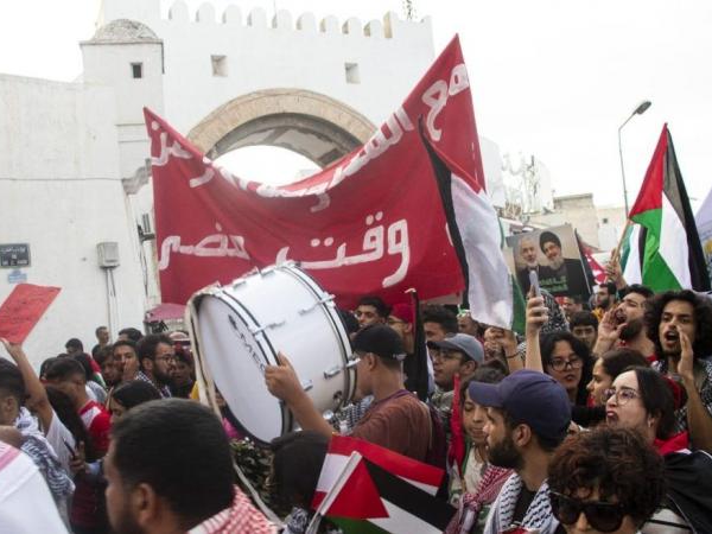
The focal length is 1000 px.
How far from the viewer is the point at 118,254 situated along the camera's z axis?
1643 centimetres

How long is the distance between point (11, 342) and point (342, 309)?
1.98 meters

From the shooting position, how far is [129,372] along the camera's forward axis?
703 centimetres

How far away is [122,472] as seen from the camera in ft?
7.22

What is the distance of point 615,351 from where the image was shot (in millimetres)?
4356

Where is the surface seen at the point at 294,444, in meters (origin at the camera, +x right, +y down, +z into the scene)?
(-0.22, 0.64, 3.58)

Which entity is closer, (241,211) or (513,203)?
(241,211)

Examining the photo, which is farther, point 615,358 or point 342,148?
point 342,148

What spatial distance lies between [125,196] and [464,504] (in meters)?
14.1

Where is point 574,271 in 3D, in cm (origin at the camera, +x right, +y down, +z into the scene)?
(210, 4, 959)

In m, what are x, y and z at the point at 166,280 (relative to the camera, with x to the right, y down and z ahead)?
(-1.26, 0.09, 6.62)

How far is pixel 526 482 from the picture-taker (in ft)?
11.0

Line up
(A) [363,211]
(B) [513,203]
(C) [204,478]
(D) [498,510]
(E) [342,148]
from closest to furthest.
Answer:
(C) [204,478], (D) [498,510], (A) [363,211], (E) [342,148], (B) [513,203]

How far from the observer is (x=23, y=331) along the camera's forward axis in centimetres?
589

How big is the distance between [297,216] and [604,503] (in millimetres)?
3972

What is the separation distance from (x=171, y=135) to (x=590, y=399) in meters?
3.48

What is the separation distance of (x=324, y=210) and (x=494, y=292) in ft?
5.38

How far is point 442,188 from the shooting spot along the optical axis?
5461 millimetres

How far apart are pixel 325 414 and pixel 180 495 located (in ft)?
8.36

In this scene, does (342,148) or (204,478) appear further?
(342,148)

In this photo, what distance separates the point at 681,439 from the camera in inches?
141

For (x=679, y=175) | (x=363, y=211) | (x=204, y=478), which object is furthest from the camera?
(x=679, y=175)

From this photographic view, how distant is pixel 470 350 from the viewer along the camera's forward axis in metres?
5.29
